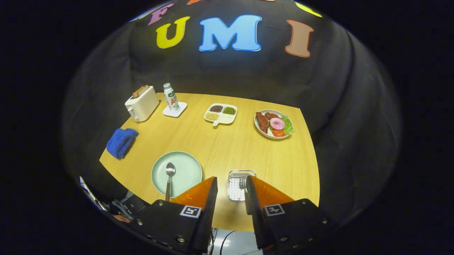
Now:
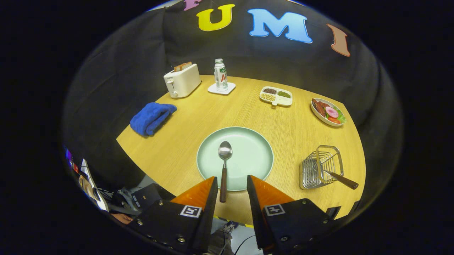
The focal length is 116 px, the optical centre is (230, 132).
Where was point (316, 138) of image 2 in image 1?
[252, 155]
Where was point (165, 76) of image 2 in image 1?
[126, 104]
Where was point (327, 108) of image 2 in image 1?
[272, 120]
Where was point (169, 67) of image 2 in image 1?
[135, 85]
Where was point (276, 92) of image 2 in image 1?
[222, 110]
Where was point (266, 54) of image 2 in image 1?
[214, 69]
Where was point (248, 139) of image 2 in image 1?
[186, 160]
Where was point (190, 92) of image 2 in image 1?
[149, 116]
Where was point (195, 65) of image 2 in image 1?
[151, 87]
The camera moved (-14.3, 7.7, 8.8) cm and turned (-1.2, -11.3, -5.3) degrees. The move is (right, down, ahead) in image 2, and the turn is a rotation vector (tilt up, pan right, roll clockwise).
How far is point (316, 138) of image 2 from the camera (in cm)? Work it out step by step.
Same point in image 1: (252, 155)
Lens distortion: too large to triangulate
Depth by eye ~ 32.5 cm
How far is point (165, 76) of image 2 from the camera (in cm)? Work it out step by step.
Same point in image 1: (126, 104)
Lens distortion: too large to triangulate
Depth by eye ~ 45.8 cm
